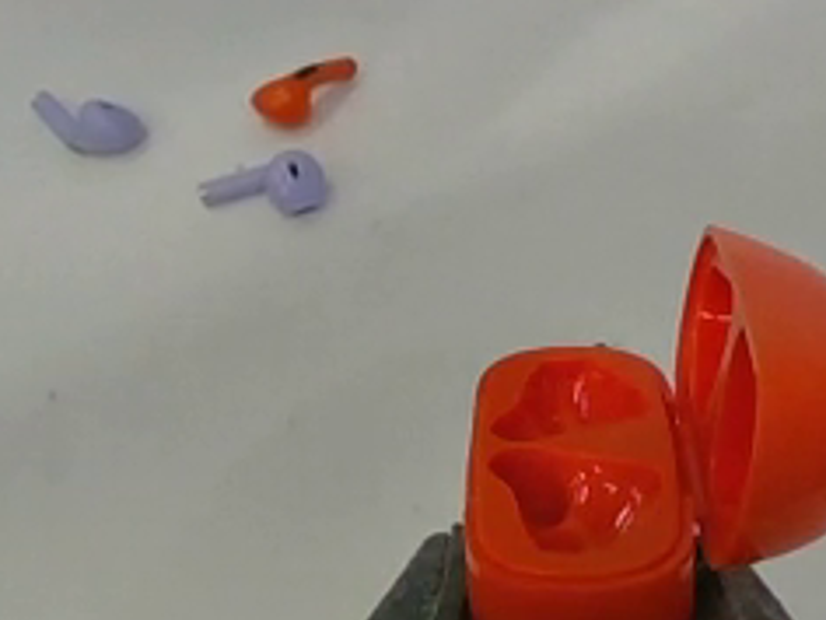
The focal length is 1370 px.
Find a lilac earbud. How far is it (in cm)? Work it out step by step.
Location: (292, 176)
Opposite edges: (204, 183), (327, 183)
Apparent size = 327 - 204 = 123 px
Physical size ≈ 3.3 cm
Distance from the camera = focal length × physical size / apparent size = 1370 × 3.3 / 123 = 36.8 cm
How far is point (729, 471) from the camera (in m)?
0.12
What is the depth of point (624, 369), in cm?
14.1
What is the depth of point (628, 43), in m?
0.40
